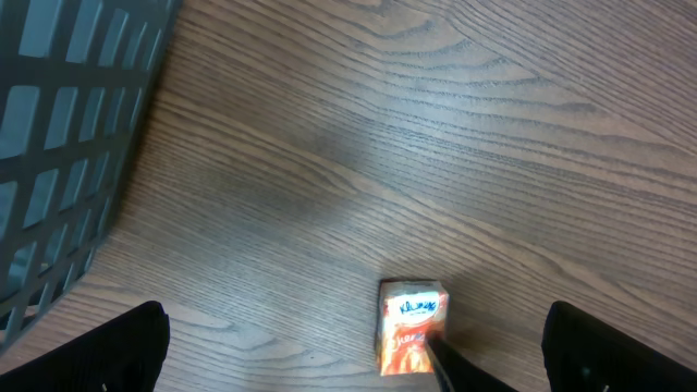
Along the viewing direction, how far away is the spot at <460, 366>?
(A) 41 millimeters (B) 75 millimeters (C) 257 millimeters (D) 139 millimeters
(C)
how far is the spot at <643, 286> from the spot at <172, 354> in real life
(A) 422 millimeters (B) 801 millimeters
(A)
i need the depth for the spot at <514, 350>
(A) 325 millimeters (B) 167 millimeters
(A)
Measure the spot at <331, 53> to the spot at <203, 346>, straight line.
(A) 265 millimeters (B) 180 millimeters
(A)
